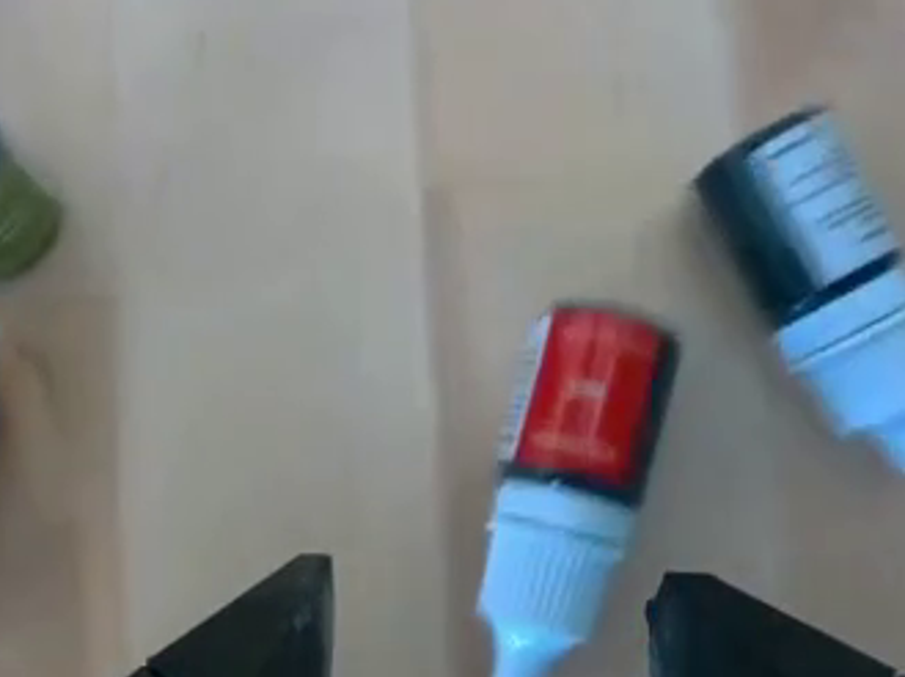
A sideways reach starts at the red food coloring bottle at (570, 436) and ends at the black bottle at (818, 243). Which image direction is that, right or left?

Right.

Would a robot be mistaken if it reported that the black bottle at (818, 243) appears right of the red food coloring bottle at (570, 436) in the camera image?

No.

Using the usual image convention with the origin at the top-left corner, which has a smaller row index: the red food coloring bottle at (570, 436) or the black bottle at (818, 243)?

The black bottle.

